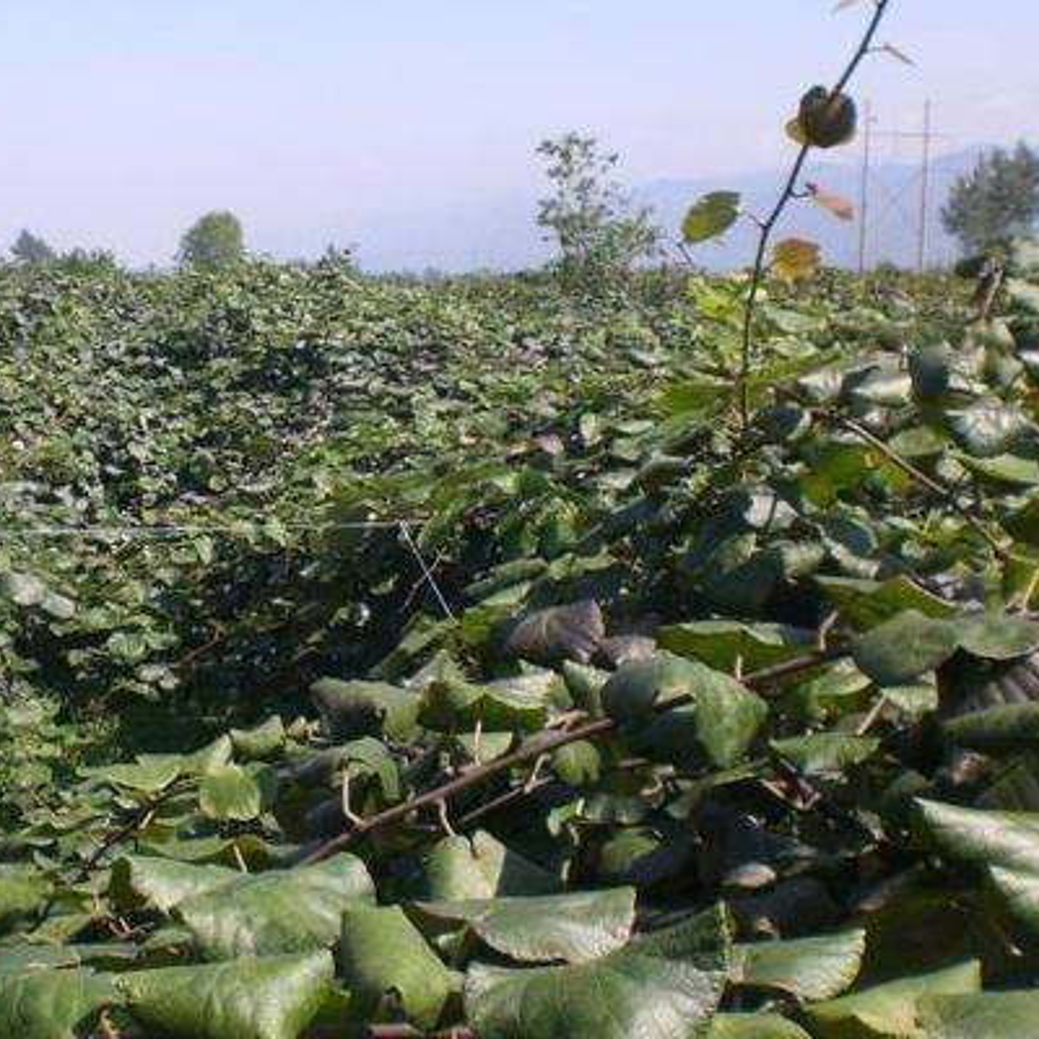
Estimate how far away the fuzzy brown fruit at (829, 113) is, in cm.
165.2
